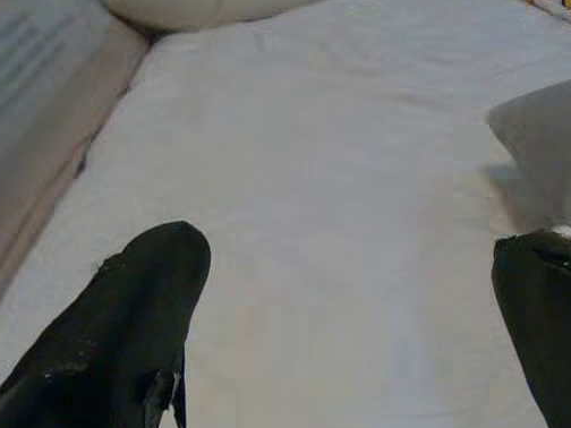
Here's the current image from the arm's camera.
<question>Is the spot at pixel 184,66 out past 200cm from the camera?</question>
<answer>Nope.</answer>
